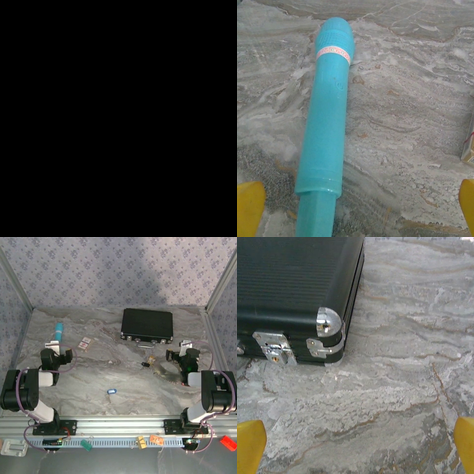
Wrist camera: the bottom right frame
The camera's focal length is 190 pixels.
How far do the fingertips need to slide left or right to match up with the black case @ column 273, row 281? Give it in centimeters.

left: 7.2 cm

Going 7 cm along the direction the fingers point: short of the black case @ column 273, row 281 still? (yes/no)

yes

